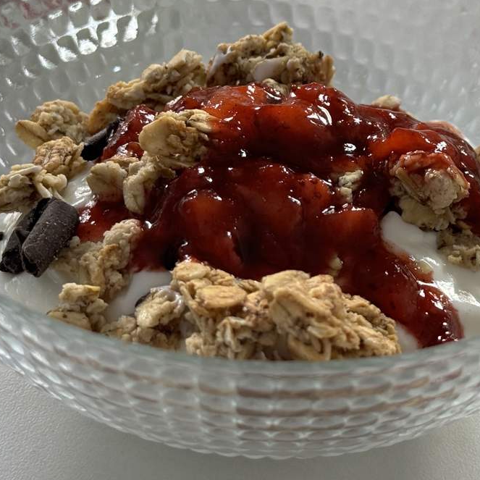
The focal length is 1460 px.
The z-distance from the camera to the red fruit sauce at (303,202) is 26 centimeters.
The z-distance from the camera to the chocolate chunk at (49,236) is 26 centimeters.
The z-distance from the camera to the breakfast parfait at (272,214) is 26 centimeters.
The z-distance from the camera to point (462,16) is 33 centimeters.
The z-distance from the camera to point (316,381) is 22 centimeters.
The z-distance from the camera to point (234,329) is 24 centimeters.
